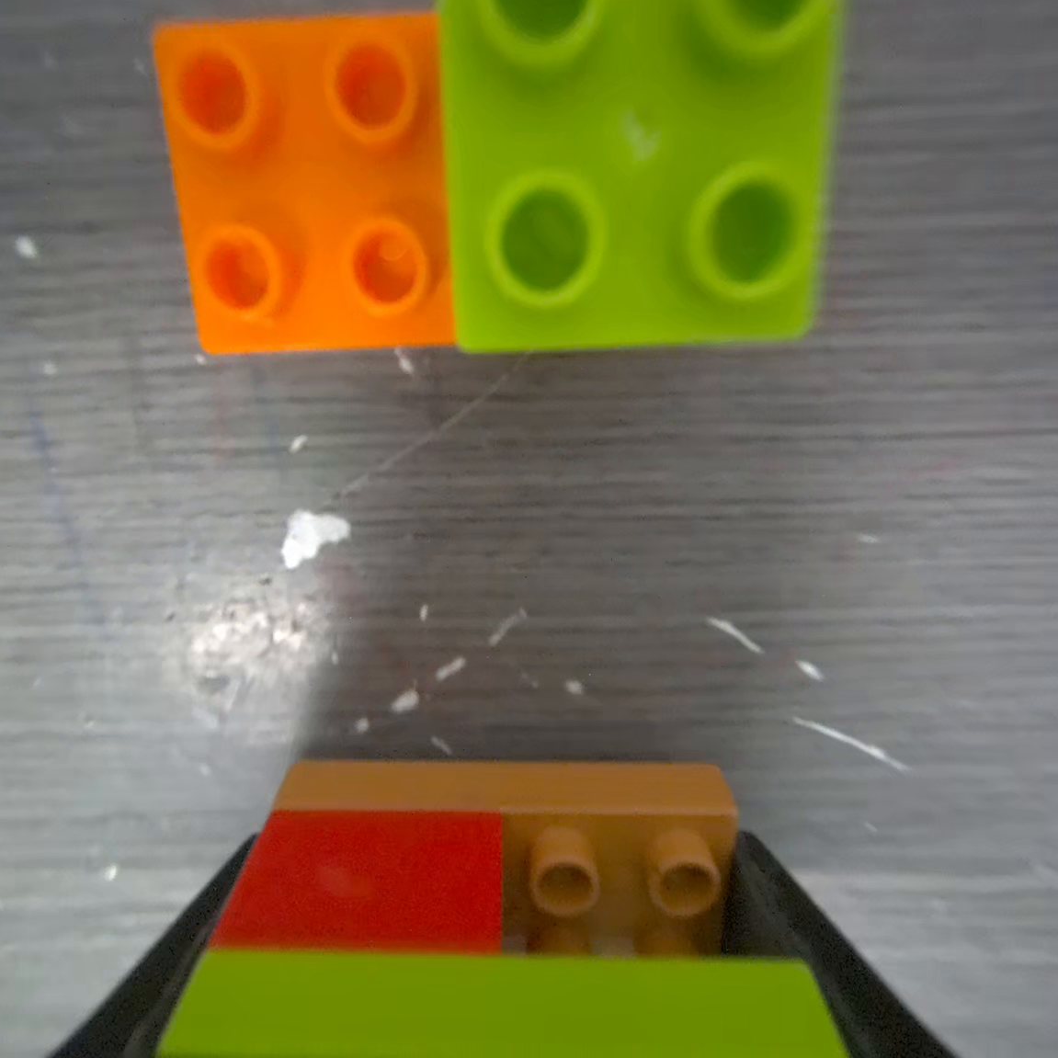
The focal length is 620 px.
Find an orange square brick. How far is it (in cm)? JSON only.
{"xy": [301, 106], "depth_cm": 6.3}
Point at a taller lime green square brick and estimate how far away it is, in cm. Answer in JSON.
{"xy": [577, 263], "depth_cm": 4.9}
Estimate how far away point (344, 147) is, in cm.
6.4
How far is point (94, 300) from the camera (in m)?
0.080
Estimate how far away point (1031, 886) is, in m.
0.105
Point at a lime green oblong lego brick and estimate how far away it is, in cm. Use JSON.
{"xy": [265, 1006], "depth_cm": 5.7}
